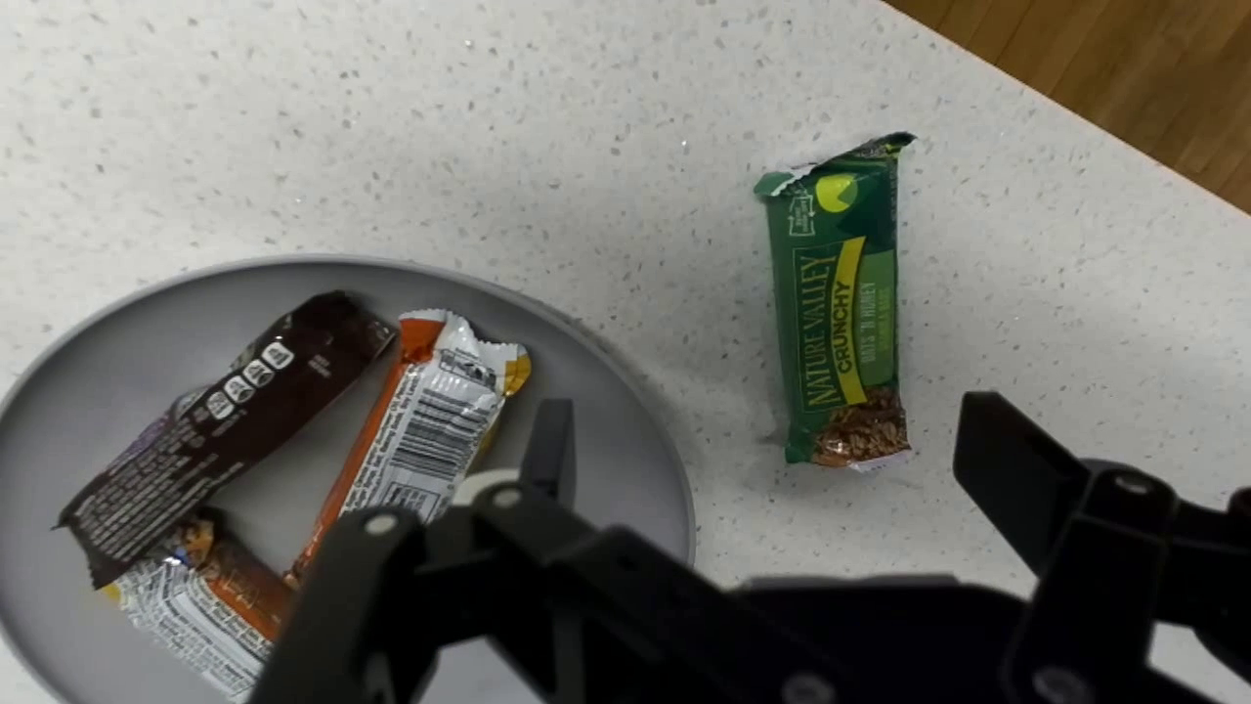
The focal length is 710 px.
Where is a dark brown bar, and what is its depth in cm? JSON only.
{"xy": [235, 430], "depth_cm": 23.0}
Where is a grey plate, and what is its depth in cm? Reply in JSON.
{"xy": [626, 468], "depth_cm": 28.7}
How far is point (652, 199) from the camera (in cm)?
25.0
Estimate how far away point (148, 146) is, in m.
0.221
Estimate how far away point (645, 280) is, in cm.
26.2
